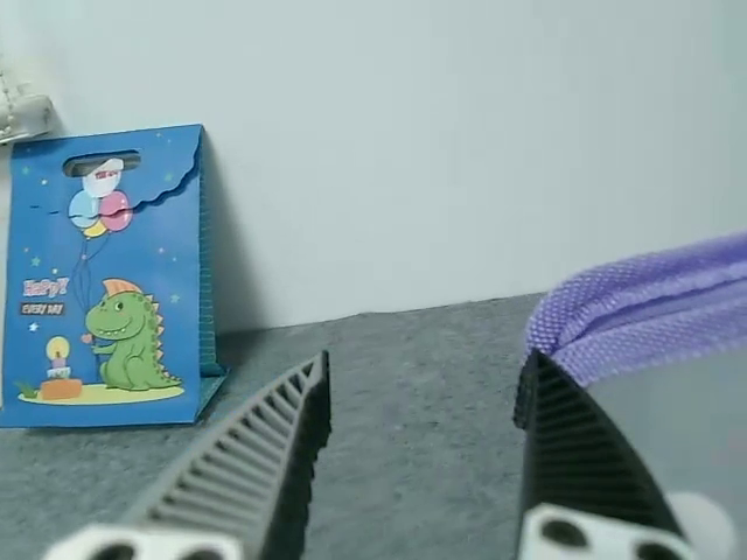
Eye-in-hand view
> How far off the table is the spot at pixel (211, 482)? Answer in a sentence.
Relative to the table, the height of the spot at pixel (211, 482) is 21.9 centimetres.
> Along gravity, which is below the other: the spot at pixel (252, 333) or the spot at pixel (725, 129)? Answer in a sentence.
The one that's lower is the spot at pixel (252, 333).
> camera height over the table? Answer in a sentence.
The camera is 28.3 centimetres above the table.
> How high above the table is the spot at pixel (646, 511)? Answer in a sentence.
The spot at pixel (646, 511) is 21.1 centimetres above the table.
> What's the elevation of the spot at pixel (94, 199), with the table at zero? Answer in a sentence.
Relative to the table, the height of the spot at pixel (94, 199) is 18.0 centimetres.
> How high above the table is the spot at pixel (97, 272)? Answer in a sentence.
Relative to the table, the height of the spot at pixel (97, 272) is 12.4 centimetres.
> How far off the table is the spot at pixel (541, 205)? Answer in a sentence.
The spot at pixel (541, 205) is 7.9 centimetres above the table.
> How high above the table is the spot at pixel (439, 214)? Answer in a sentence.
The spot at pixel (439, 214) is 8.9 centimetres above the table.
